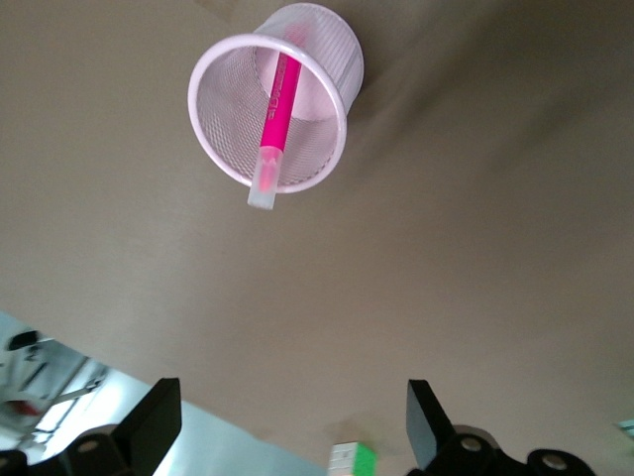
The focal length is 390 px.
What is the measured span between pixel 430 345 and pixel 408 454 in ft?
1.187

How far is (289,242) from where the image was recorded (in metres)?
0.387

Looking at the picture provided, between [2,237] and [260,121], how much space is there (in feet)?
1.468

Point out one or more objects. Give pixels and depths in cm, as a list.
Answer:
- pink marker (274, 119): 21.0 cm
- pink cup (332, 59): 19.7 cm

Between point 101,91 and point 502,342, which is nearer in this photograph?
point 101,91

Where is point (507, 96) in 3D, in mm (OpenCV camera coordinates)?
(123, -96, 250)

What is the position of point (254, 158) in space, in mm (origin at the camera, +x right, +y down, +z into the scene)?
(-41, -52, 238)

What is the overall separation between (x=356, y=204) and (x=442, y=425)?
23.8 centimetres

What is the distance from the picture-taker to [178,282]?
0.475 meters

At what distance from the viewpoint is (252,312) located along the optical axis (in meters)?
0.490

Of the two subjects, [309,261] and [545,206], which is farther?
[309,261]

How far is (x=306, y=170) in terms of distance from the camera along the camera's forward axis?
0.245 m

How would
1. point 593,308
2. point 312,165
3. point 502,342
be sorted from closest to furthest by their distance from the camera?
point 312,165 → point 593,308 → point 502,342

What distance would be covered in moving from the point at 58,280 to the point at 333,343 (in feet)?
1.289

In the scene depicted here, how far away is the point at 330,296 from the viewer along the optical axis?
0.433 meters

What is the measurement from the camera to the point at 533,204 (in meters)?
0.301

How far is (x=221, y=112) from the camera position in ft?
0.723

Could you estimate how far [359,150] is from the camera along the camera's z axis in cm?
30.0
